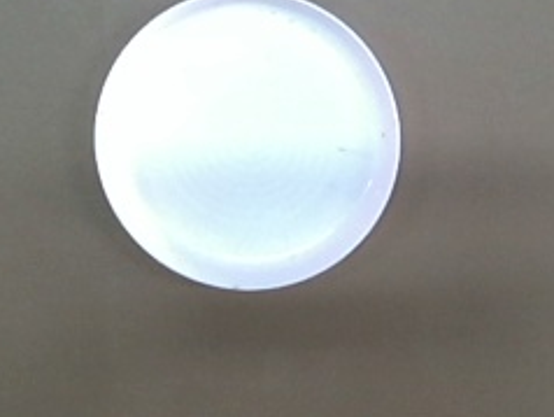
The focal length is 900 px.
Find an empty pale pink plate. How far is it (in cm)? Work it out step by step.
Position in the image: (250, 140)
Opposite edges: (140, 32), (354, 246)
Size in pixels = sqrt((354 - 140)**2 + (246 - 32)**2) = 303 px
True size ~ 18.4 cm
Distance from the camera = focal length * true size / size in pixels = 900 * 18.4 / 303 = 54.7 cm
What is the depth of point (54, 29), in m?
0.55
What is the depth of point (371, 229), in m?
0.58
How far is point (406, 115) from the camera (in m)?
0.56
